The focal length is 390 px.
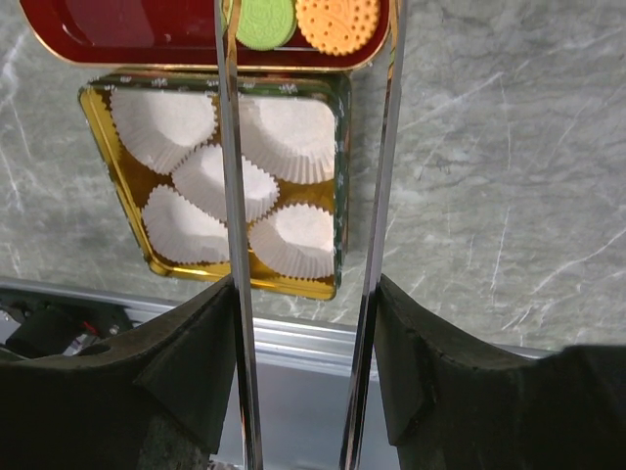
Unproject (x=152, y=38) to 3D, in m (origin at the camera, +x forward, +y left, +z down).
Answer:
(0.261, 0.115, -0.133)

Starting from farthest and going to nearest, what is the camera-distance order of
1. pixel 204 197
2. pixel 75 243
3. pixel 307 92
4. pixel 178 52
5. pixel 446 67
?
1. pixel 75 243
2. pixel 204 197
3. pixel 178 52
4. pixel 446 67
5. pixel 307 92

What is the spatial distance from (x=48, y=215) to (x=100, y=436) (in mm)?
438

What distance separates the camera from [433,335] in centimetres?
8.5

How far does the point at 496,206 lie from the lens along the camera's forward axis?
29.0cm

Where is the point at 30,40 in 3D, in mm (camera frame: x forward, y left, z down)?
(283, 215, -143)

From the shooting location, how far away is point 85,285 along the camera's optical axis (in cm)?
48.0

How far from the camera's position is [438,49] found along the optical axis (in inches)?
9.11

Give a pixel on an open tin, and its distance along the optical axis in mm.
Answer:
(337, 186), 251 mm

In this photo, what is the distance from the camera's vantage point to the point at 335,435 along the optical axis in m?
0.595

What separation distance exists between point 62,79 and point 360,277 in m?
0.299

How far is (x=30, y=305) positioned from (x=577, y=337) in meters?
0.656

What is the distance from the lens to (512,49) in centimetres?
22.3

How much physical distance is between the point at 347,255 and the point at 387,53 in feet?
0.578

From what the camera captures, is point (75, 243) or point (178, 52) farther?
point (75, 243)

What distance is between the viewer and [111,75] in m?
0.243

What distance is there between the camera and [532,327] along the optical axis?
36.4cm

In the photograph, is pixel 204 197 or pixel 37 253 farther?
pixel 37 253
